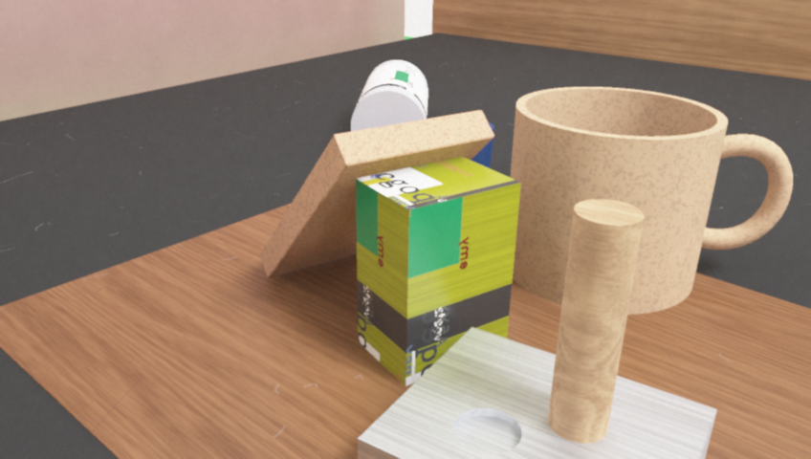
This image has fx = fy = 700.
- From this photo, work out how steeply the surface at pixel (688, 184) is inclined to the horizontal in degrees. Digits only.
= 90
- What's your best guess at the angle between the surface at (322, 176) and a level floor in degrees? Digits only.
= 90
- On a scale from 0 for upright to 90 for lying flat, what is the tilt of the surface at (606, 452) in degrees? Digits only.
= 90
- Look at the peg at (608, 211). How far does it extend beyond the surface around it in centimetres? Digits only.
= 7.0
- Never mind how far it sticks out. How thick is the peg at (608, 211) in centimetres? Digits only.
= 1.8
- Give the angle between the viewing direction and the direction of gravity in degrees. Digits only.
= 66
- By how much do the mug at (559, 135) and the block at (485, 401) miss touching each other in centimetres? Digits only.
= 6.8
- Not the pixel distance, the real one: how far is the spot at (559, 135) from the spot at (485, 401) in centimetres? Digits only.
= 12.3
